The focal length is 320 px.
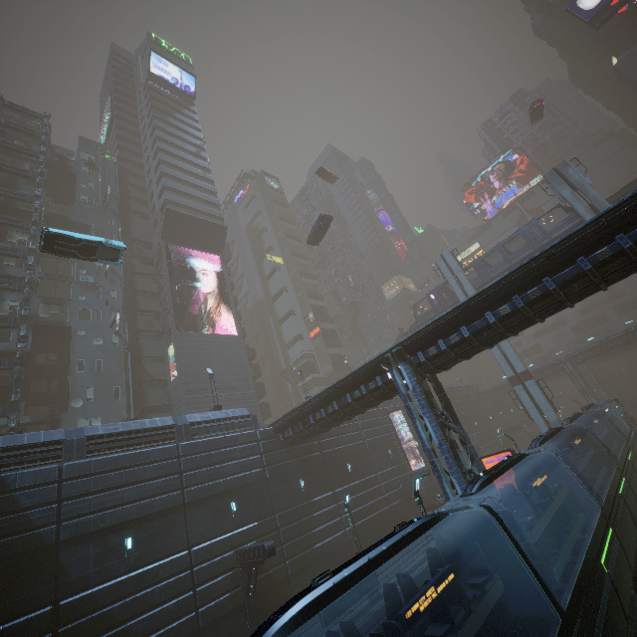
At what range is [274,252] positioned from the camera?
75000 millimetres

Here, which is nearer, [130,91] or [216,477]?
[216,477]

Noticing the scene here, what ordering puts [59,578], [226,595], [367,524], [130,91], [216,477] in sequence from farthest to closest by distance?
[130,91] → [367,524] → [216,477] → [226,595] → [59,578]

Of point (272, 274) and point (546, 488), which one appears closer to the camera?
point (546, 488)

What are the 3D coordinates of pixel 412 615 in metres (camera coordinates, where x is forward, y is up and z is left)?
(5.53, -5.16, -1.63)

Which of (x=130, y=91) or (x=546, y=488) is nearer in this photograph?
(x=546, y=488)

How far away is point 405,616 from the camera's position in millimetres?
5438

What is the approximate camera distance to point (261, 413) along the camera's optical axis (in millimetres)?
42719

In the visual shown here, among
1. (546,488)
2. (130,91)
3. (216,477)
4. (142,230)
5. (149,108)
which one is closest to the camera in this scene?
(546,488)

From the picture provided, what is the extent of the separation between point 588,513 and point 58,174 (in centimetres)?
6081

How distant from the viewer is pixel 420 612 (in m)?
5.66

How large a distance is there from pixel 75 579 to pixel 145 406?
68.3ft

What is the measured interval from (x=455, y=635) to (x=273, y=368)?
64592mm

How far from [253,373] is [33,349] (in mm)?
24242

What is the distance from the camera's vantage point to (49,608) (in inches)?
552

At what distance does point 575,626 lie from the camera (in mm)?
8023

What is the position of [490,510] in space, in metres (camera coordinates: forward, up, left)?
(9.25, -5.56, -4.99)

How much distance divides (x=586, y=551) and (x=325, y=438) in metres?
20.7

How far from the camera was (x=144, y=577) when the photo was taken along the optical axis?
54.0 ft

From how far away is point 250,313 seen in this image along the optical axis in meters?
78.6

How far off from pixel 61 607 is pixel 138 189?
53.1 m

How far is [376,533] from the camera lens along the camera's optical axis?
27.1 meters

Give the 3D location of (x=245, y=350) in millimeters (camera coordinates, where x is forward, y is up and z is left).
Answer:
(42688, -4335, 9805)
